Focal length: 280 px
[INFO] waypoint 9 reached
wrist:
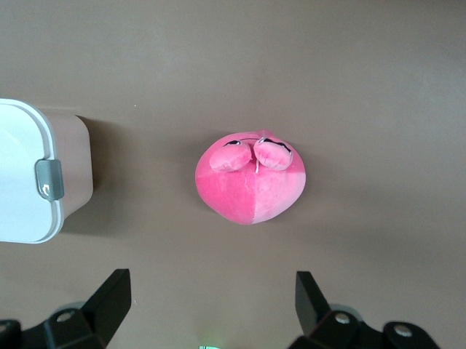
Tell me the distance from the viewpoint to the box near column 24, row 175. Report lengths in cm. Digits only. 43.2
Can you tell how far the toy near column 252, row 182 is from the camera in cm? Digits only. 41.9
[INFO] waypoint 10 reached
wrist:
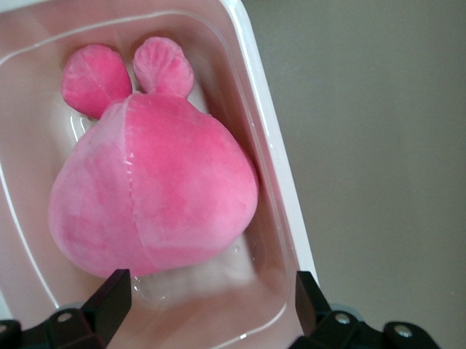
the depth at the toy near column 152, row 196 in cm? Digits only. 19.1
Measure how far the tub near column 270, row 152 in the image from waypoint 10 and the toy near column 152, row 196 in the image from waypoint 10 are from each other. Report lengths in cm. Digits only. 8.7
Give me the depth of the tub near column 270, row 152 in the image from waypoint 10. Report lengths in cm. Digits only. 20.1
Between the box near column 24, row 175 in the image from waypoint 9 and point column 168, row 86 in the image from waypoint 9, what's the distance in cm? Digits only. 28.1
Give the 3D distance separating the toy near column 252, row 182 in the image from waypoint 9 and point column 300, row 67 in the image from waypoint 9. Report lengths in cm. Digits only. 23.8
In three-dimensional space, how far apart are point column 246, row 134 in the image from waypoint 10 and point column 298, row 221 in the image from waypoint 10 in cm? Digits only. 9.9
